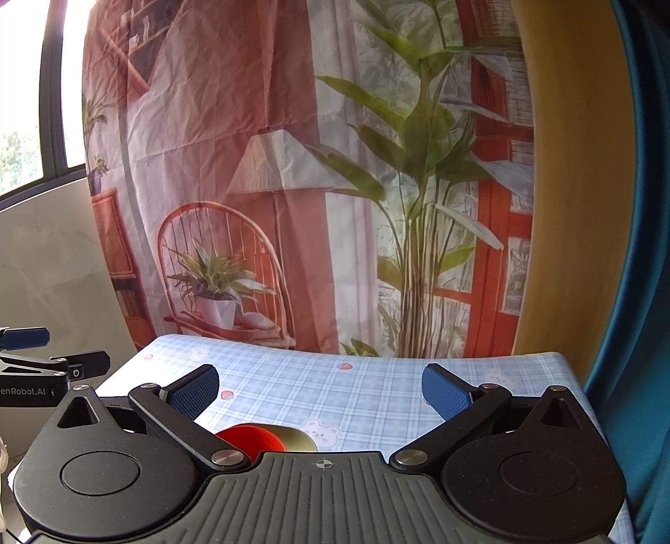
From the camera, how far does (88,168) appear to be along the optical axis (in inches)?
30.79

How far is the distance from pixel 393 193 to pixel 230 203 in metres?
0.35

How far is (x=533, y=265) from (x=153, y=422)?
0.61m

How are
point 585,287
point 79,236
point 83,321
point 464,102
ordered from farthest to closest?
point 83,321
point 79,236
point 585,287
point 464,102

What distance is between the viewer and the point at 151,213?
29.61 inches

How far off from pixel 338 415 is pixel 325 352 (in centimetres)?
28.8

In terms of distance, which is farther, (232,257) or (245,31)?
(232,257)

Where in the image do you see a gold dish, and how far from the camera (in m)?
[297,439], 0.379 m

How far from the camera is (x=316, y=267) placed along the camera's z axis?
25.67 inches

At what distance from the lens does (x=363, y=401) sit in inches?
19.19

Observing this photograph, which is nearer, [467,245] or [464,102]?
[464,102]

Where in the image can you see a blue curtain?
(640, 250)

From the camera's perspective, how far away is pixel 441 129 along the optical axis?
1.467 ft

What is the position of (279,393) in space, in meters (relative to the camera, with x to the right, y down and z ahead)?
(-0.071, 0.177, 0.529)

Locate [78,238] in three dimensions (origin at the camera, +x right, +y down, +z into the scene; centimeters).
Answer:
(-93.6, -21.1, 93.4)

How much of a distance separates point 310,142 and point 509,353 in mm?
573

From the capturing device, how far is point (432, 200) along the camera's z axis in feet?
1.66

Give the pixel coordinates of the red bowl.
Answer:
[251, 439]

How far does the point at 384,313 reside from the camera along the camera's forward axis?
64.1cm

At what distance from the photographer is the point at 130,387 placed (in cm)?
55.3
